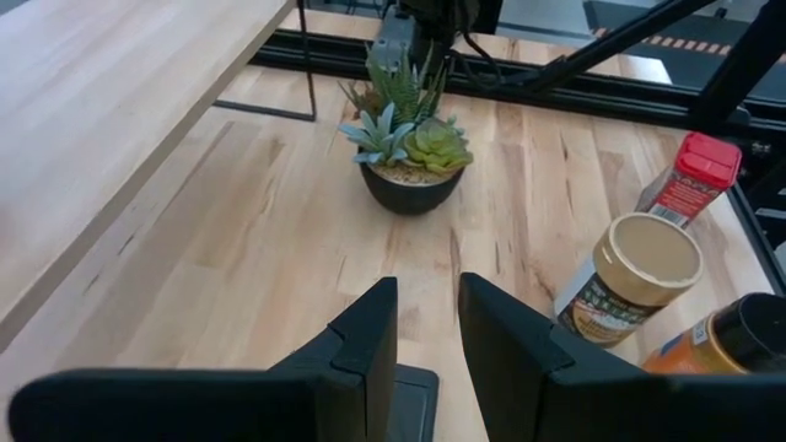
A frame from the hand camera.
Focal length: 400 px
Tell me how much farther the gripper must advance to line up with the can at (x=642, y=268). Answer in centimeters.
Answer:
Close to 13.7 centimeters.
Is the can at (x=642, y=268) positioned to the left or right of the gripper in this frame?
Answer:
My answer: right.
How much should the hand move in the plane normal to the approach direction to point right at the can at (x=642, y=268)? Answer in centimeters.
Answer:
Move 15.0 centimeters to the right and 5.9 centimeters down.
